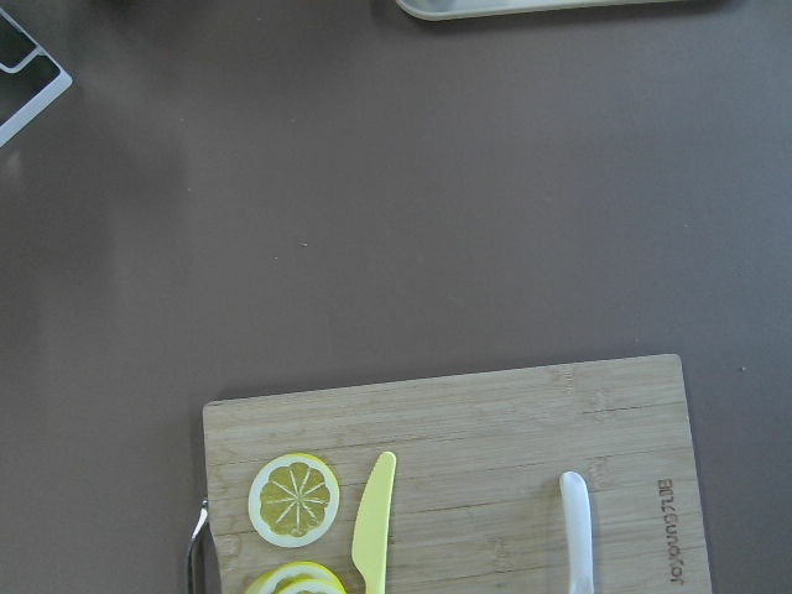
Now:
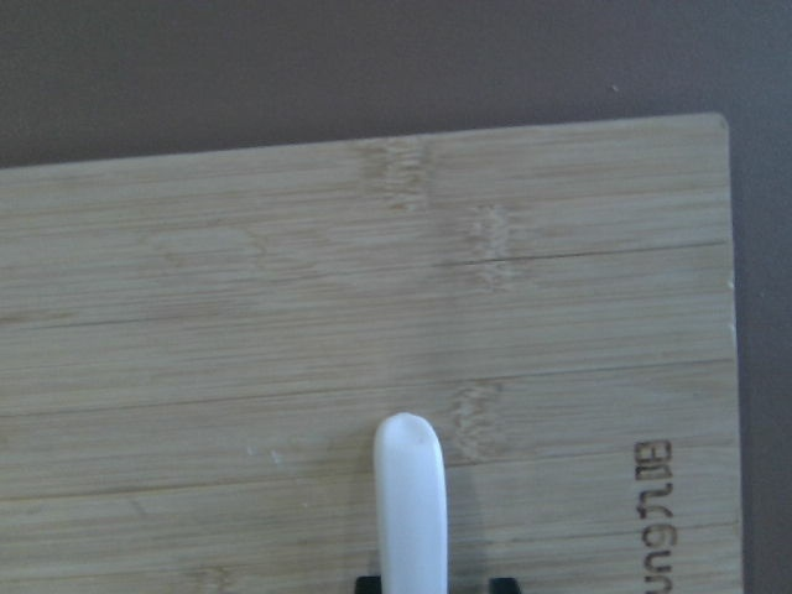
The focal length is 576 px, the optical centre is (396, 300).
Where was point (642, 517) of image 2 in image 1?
[663, 511]
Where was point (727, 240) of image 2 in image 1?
[684, 401]
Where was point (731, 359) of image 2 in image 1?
[690, 446]
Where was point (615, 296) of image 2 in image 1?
[645, 423]
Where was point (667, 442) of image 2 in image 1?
[670, 479]
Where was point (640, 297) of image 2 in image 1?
[654, 423]
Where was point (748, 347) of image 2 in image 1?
[697, 441]
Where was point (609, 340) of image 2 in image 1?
[645, 441]
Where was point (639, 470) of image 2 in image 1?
[660, 492]
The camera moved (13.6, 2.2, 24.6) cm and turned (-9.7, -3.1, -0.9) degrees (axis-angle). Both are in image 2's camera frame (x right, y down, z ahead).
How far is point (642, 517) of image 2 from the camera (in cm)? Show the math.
Match in image 1: (663, 511)
Lens distortion: small
Without the rotation = (663, 511) rotated by (9.7, 3.1, 0.9) degrees = (686, 414)
Shift in y = 414 - 517 = -103 px
Pixels from centre = 414 - 300 = 114 px
Depth = (focal length × move down - pixels from centre × move ahead) / shift = (576 × 2.2 - 114 × 24.6) / (-103) = (1267.2 - 2804.4) / (-103) = -1537.2 / (-103) = 14.9 cm
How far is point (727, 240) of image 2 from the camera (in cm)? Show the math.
Match in image 1: (684, 401)
Lens distortion: small
Without the rotation = (684, 401) rotated by (9.7, 3.1, 0.9) degrees = (718, 309)
Shift in y = 309 - 240 = 69 px
Pixels from centre = 309 - 300 = 9 px
Depth = (focal length × move down - pixels from centre × move ahead) / shift = (576 × 2.2 - 9 × 24.6) / 69 = (1267.2 - 221.4) / 69 = 1045.8 / 69 = 15.2 cm
